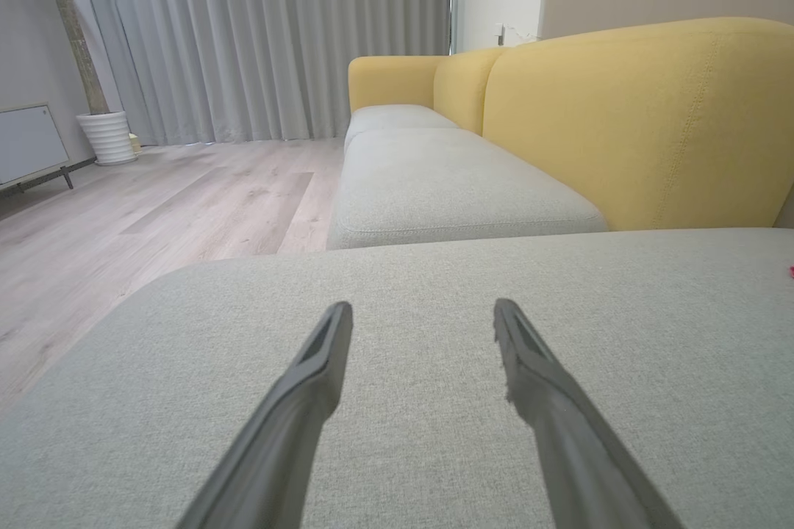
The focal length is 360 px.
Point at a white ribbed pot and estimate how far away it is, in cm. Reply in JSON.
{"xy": [105, 127], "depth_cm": 261.1}
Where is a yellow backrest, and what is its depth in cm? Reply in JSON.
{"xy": [664, 112], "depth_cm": 61.9}
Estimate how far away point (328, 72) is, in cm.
331.7
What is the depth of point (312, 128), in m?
3.531
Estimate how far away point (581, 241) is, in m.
0.498
